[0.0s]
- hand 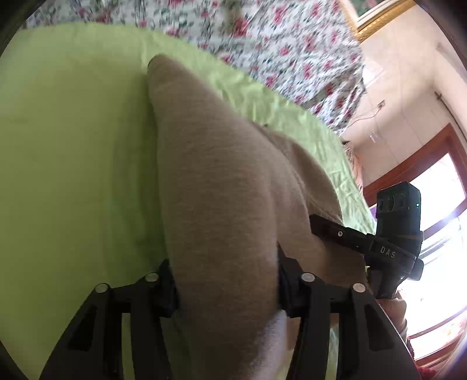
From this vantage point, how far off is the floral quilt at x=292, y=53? 12.9 inches
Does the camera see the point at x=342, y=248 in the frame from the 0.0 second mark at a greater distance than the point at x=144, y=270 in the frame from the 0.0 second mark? yep
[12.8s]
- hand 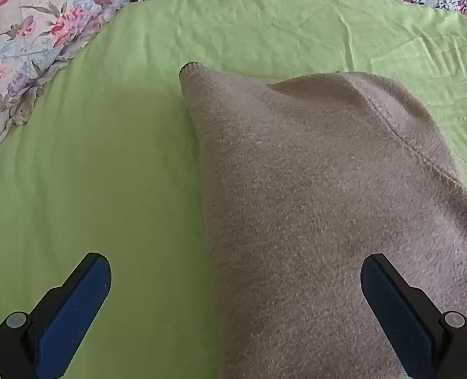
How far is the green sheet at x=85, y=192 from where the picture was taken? 11.1 inches
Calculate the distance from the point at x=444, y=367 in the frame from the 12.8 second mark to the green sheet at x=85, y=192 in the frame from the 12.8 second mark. 12.2 inches
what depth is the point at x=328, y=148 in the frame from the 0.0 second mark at 20.0 inches
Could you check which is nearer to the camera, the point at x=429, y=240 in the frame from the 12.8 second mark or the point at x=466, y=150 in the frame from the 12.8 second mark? the point at x=429, y=240 in the frame from the 12.8 second mark
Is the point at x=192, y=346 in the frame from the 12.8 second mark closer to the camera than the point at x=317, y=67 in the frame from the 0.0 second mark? yep
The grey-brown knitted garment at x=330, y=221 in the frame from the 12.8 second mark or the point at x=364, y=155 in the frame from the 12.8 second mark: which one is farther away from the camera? the point at x=364, y=155 in the frame from the 12.8 second mark
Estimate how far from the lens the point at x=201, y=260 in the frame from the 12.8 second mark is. 9.4 inches
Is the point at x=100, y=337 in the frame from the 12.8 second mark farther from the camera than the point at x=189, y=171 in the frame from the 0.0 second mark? yep
